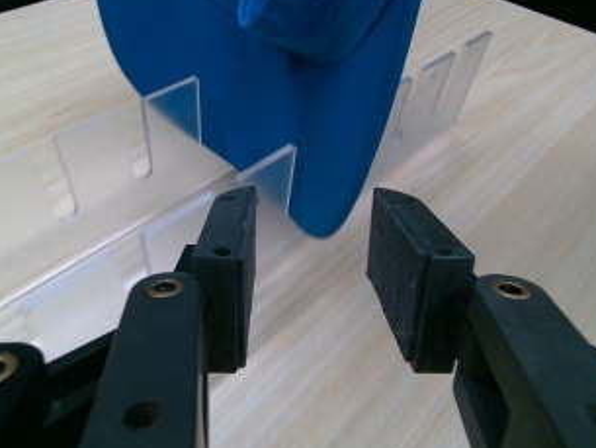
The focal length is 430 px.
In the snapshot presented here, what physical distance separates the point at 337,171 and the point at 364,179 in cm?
1.1

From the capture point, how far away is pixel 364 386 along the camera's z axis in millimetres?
175

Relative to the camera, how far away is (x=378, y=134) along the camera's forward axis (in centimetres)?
14.4

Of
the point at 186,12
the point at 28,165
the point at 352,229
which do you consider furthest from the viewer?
the point at 352,229

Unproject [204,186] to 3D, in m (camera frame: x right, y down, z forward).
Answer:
(-0.053, -0.021, 0.241)

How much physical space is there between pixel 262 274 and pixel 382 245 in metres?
0.106

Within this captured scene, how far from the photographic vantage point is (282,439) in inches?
6.31

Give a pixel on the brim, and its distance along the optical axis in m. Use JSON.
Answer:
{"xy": [301, 108], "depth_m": 0.164}

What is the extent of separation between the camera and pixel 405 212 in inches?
3.88

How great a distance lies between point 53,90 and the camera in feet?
0.960

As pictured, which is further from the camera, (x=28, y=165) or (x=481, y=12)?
(x=481, y=12)

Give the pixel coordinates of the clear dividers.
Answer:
(174, 112)

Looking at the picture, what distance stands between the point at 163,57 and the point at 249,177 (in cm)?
9.2

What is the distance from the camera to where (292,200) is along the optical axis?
7.26 inches

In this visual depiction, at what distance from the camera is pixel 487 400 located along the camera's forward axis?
0.243 ft

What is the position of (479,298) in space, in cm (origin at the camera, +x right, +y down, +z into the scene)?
(3.2, 1.3, 7.5)

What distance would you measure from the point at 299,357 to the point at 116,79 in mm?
246

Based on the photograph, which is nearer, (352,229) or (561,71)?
(352,229)

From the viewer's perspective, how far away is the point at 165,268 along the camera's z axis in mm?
144
